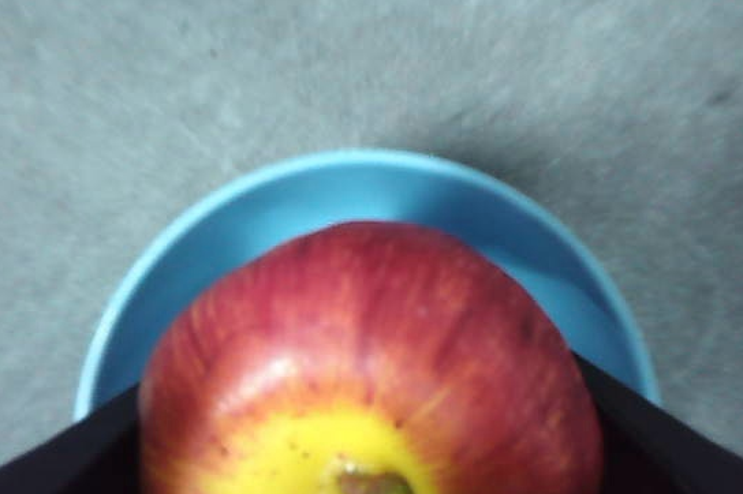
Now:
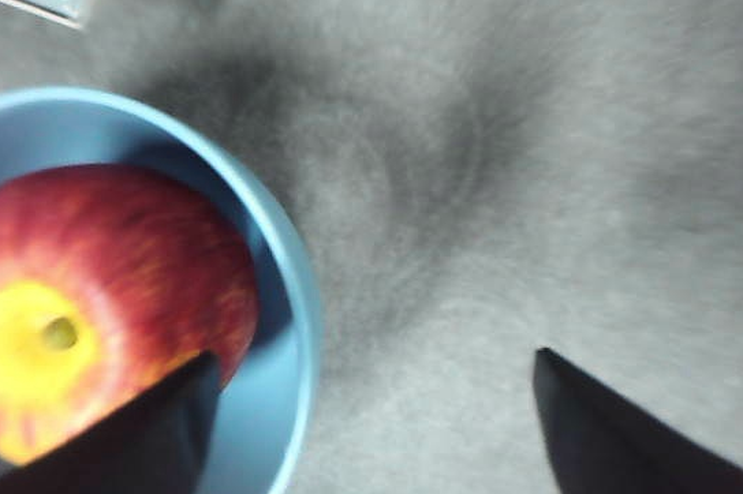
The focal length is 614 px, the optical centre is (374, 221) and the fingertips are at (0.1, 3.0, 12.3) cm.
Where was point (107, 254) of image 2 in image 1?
[513, 389]
